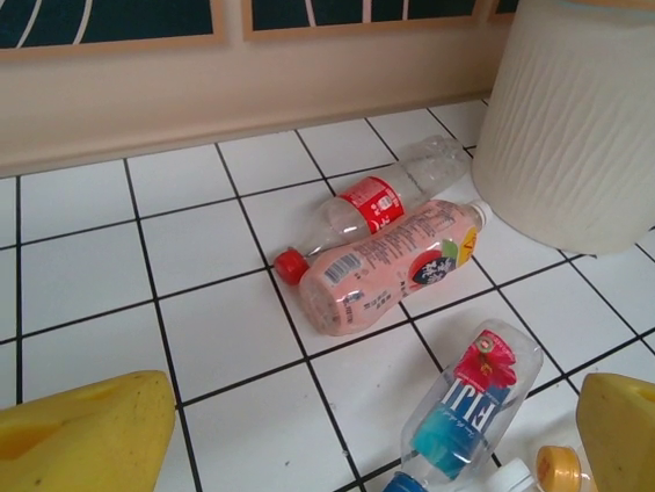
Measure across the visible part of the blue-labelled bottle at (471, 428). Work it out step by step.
Actual size ≈ 5.7 cm
Edge pixels: (422, 400), (498, 444)
Size in the image = √((498 - 422)² + (444 - 400)²) = 88 px
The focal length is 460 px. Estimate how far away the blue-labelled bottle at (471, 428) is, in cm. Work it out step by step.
Depth = focal length · actual size / size in the image = 460 · 5.7 / 88 = 29.8 cm
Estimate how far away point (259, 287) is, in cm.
41.5
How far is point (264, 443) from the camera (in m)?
0.326
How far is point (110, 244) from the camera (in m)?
0.424
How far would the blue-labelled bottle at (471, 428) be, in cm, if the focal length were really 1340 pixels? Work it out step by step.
Depth = focal length · actual size / size in the image = 1340 · 5.7 / 88 = 86.8 cm
